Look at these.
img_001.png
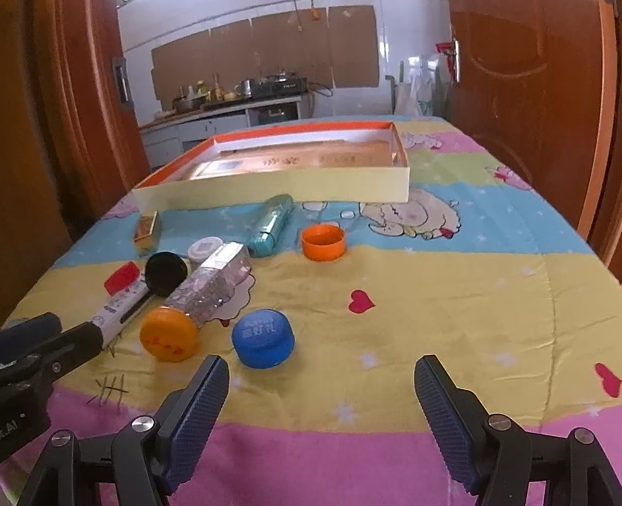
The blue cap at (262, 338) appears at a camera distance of 139 millimeters.
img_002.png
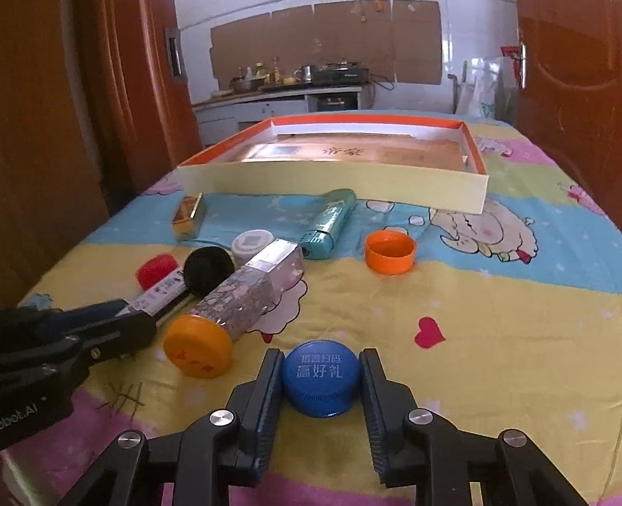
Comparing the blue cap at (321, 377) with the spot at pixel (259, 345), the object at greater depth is the spot at pixel (259, 345).
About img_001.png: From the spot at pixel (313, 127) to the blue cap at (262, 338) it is 403 millimeters.
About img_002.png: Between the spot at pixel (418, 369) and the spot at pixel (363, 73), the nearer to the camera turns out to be the spot at pixel (418, 369).
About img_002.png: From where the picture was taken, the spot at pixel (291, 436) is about 100 millimeters away.
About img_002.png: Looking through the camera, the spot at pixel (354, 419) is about 104 millimeters away.
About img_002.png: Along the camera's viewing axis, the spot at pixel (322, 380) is 103 millimeters out.
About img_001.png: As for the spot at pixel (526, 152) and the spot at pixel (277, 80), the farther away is the spot at pixel (277, 80).
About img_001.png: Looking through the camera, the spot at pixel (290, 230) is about 245 millimeters away.
